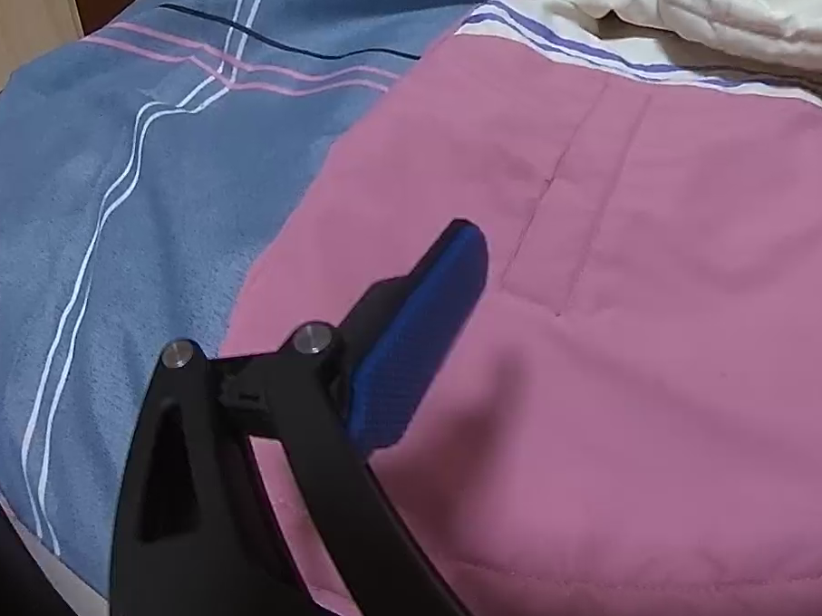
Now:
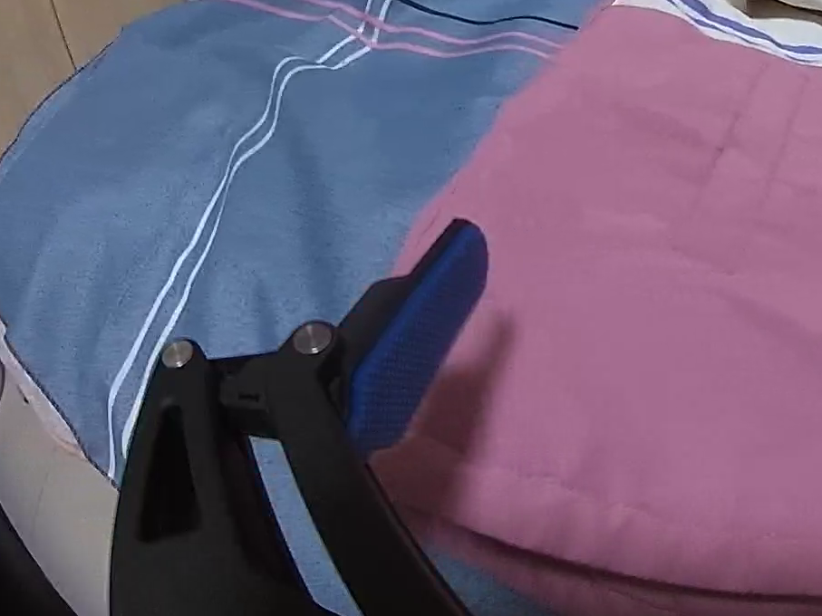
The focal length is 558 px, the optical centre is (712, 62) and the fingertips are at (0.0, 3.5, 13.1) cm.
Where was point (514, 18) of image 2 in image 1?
[363, 51]
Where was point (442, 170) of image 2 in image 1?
[279, 215]
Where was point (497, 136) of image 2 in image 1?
[326, 178]
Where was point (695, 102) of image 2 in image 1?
[529, 132]
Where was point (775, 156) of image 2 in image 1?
[607, 184]
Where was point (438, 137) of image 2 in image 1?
[279, 180]
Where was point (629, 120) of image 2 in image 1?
[459, 154]
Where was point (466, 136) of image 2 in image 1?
[303, 178]
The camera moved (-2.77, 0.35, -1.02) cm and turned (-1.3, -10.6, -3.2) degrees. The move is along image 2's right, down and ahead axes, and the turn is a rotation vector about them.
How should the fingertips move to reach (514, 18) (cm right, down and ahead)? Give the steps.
Same point in image 1: (363, 51)
Lens distortion: too large to triangulate
Estimated depth ≈ 31.7 cm
Right of the camera ≈ -11.8 cm
Down from the camera ≈ -2.6 cm
Offset = (right, down, depth) − fingertips = (-11.8, -2.6, 31.7) − (0.0, 3.5, 13.1) = (-11.8, -6.1, 18.6) cm
Between the fingers? no
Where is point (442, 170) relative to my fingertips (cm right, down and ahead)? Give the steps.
Same point in image 1: (279, 215)
Lens distortion: too large to triangulate
Estimated depth ≈ 20.5 cm
Right of the camera ≈ -11.0 cm
Down from the camera ≈ 4.4 cm
Offset = (right, down, depth) − fingertips = (-11.0, 4.4, 20.5) − (0.0, 3.5, 13.1) = (-11.0, 0.9, 7.4) cm
Between the fingers? no
